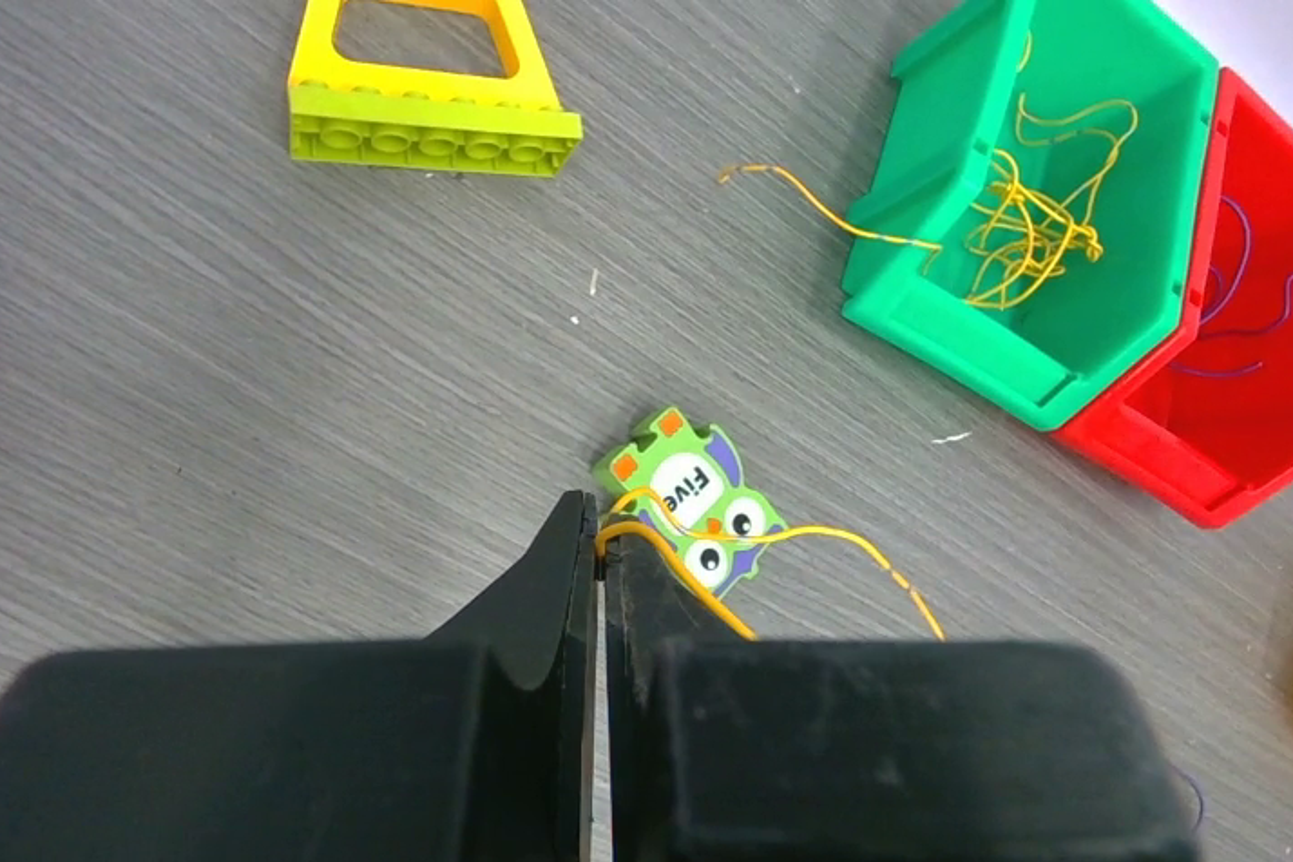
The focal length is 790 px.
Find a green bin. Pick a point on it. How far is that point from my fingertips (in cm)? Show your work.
Where the fingertips would meet: at (601, 533), depth ≈ 14.9 cm
Green bin: at (1036, 354), depth ≈ 33.0 cm
Ahead = object depth - fingertip depth = 33.0 - 14.9 = 18.1 cm
Right of the fingertips ≈ 18.1 cm
Down from the fingertips ≈ -5.3 cm
Total distance = sqrt(ahead^2 + right^2 + down^2) = sqrt(18.1^2 + 18.1^2 + (-5.3)^2) = 26.1 cm
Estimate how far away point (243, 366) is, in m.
0.251
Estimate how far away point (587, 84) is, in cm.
31.4
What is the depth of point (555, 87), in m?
0.309
